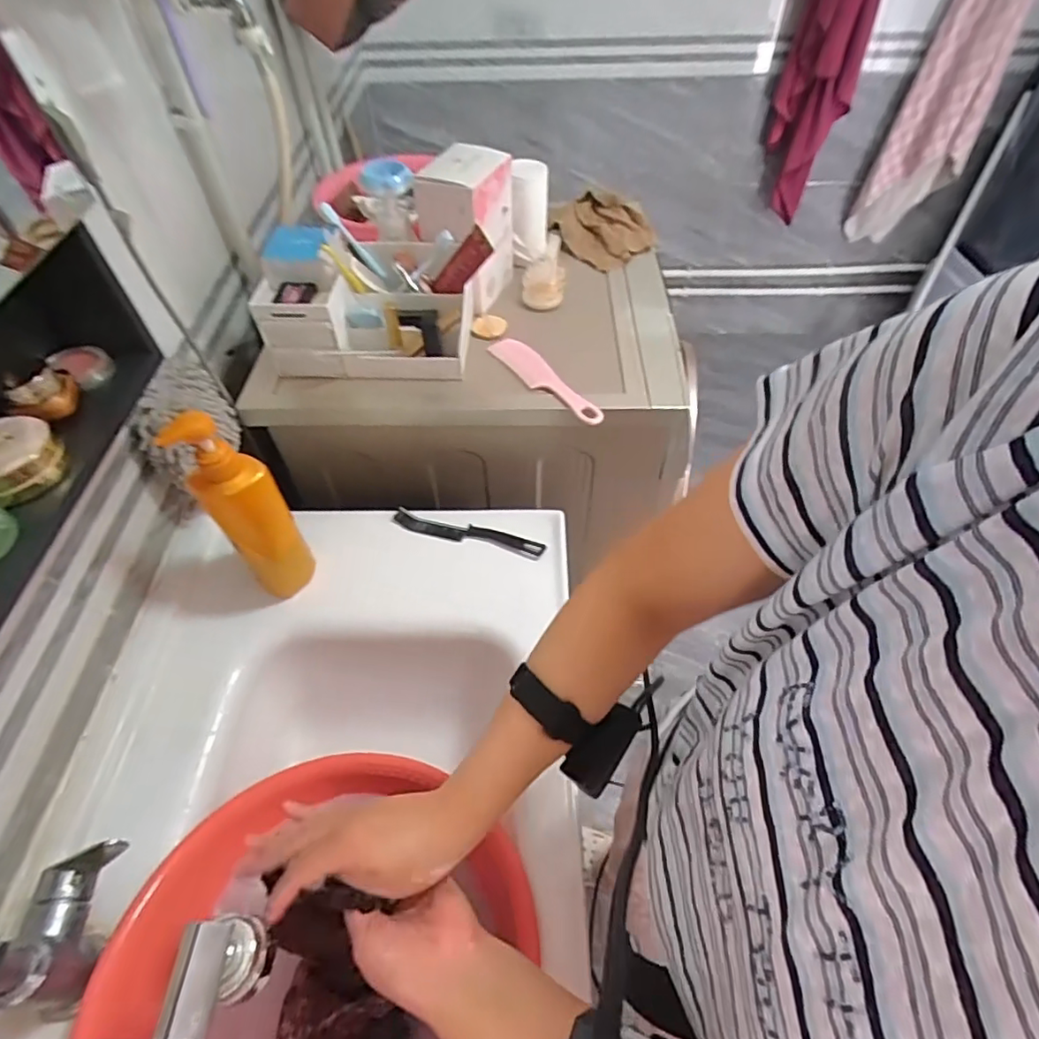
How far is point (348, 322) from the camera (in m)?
0.71
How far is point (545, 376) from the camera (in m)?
0.76
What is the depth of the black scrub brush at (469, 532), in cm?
76.8
